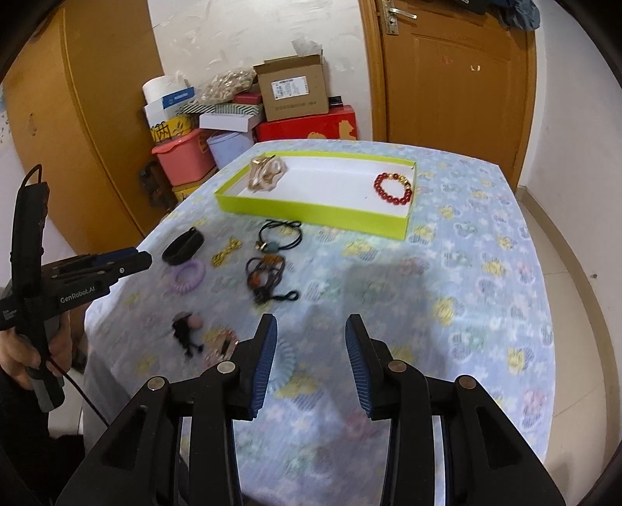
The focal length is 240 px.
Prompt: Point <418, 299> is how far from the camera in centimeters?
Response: 20.4

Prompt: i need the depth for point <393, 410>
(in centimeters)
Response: 6.3

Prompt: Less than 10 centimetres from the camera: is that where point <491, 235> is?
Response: no

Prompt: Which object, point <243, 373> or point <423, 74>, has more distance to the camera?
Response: point <423, 74>

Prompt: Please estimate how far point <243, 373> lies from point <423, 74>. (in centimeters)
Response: 114.2

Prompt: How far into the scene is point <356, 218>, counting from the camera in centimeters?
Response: 26.0

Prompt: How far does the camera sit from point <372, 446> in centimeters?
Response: 12.7

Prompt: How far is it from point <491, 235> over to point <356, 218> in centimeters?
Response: 18.3

